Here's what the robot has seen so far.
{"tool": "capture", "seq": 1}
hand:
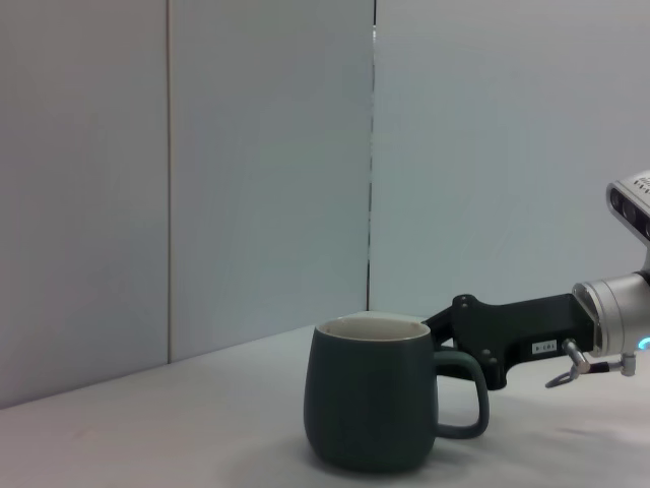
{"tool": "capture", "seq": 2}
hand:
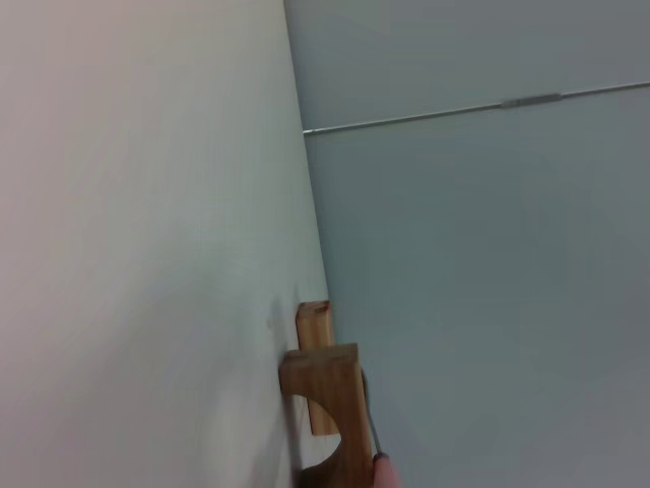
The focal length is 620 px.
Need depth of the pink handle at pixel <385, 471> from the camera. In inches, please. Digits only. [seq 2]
8.7
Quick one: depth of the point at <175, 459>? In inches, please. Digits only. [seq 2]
4.3
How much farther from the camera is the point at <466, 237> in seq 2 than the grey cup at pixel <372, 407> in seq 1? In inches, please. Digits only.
4.9
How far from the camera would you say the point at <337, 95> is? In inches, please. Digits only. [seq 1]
33.0
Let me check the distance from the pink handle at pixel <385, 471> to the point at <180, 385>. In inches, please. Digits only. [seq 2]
5.0
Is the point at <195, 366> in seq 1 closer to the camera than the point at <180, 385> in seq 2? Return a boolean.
False
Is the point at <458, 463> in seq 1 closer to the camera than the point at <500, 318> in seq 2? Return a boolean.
True
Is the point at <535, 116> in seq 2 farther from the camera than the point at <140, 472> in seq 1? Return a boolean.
True
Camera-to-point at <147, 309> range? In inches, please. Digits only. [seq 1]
24.5
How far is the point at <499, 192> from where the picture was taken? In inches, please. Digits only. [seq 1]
32.9
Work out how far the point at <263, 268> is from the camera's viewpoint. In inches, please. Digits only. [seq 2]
9.1
